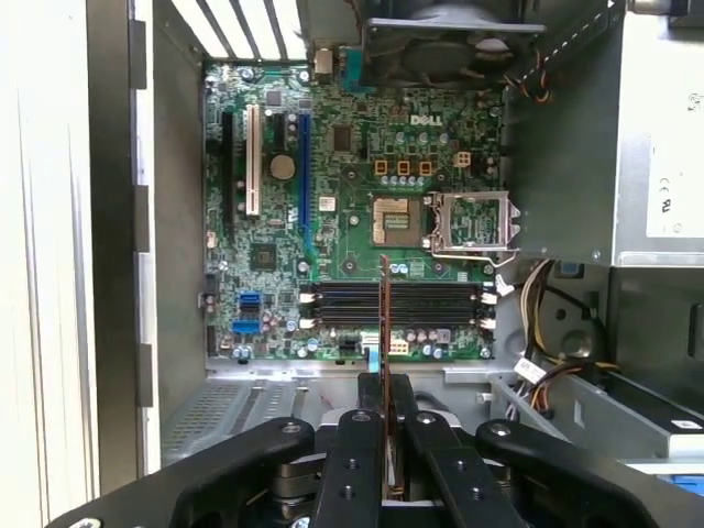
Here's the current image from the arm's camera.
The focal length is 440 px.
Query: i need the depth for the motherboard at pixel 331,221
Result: around 362 millimeters
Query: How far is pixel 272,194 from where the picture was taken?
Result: around 359 millimeters
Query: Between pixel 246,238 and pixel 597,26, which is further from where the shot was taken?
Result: pixel 246,238
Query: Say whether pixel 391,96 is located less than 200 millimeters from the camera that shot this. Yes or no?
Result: no
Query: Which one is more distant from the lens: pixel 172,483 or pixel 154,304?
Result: pixel 154,304
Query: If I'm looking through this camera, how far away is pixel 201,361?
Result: around 360 millimeters
